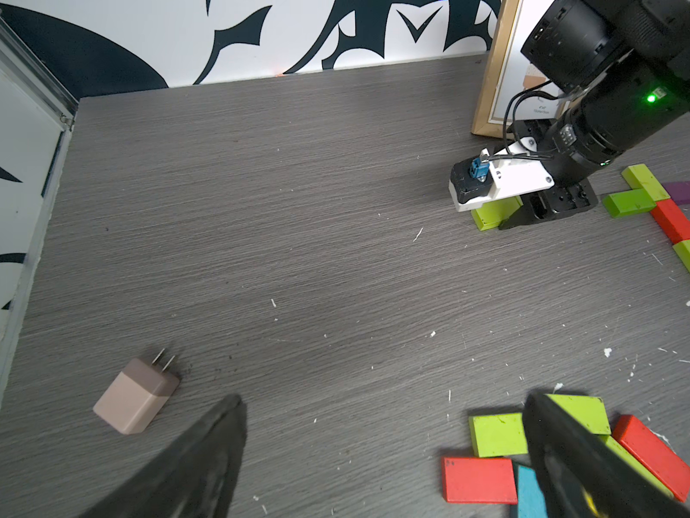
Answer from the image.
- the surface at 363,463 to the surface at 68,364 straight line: 295 mm
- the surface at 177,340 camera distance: 319 mm
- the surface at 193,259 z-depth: 358 mm
